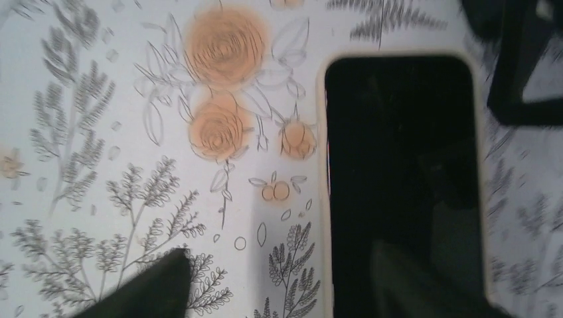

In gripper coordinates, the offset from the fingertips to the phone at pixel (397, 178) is 53 millimetres right, 4 millimetres up and 53 millimetres forward.
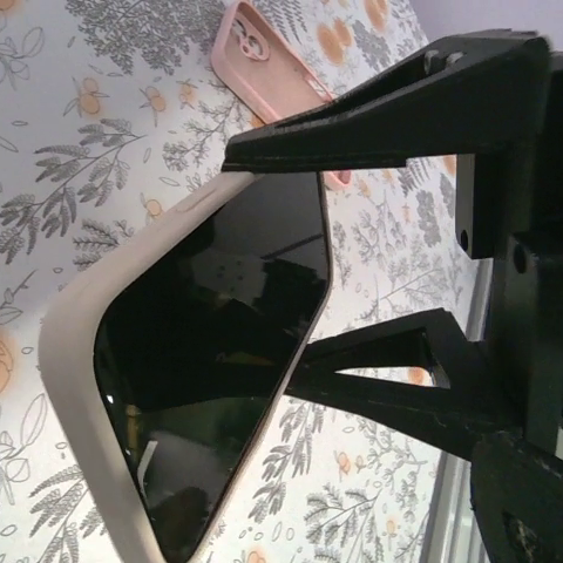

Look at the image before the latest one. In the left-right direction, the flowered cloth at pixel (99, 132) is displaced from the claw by 92 millimetres left.
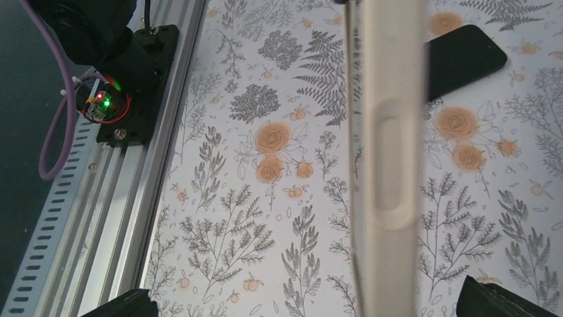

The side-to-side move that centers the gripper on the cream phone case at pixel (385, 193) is 14 millimetres right.
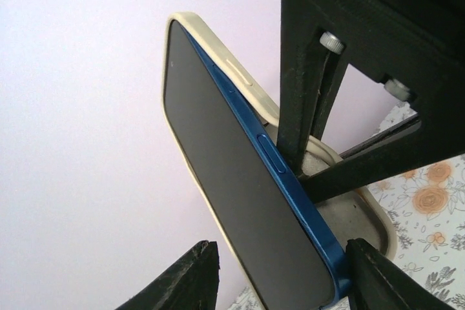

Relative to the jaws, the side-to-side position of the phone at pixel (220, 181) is 30 millimetres left.
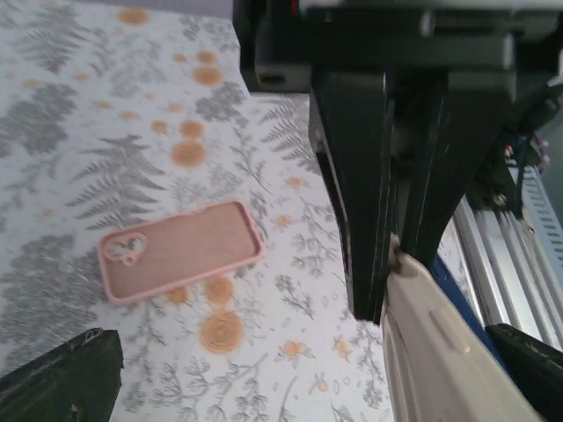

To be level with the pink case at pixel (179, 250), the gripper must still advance 258 millimetres.
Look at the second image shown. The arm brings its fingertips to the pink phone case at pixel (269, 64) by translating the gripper 31 millimetres right, 57 millimetres up and 342 millimetres forward.
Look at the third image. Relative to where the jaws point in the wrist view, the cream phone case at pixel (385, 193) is 41 millimetres up.
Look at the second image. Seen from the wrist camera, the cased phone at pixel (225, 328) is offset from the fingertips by 1 millimetre left.
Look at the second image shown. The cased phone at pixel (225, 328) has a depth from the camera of 147 millimetres.
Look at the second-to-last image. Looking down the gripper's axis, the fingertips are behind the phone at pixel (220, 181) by 52 millimetres.
